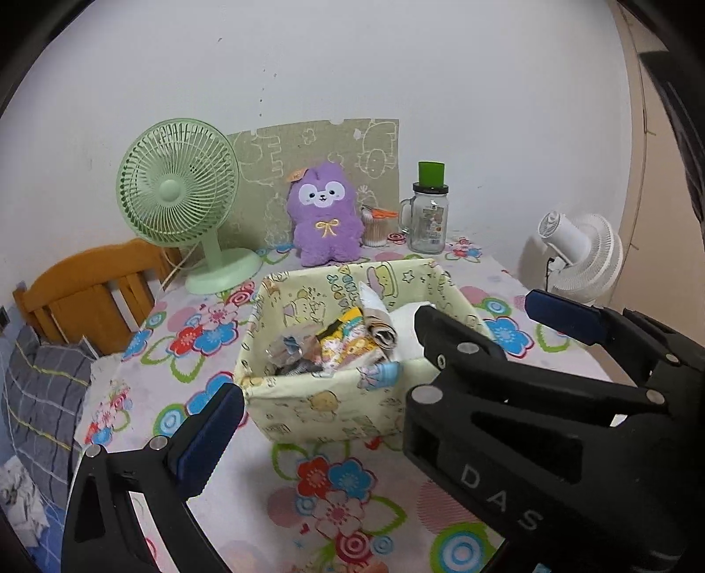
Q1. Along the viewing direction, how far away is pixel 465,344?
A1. 8.3 cm

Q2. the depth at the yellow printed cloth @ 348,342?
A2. 22.5 cm

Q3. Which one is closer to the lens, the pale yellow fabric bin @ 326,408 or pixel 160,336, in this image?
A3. The pale yellow fabric bin @ 326,408

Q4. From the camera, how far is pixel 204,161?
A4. 31.1 cm

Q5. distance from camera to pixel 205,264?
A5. 50.7 cm

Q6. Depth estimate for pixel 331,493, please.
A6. 18.8 cm

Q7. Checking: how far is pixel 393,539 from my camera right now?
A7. 15.0 cm

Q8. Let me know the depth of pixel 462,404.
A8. 5.6 cm

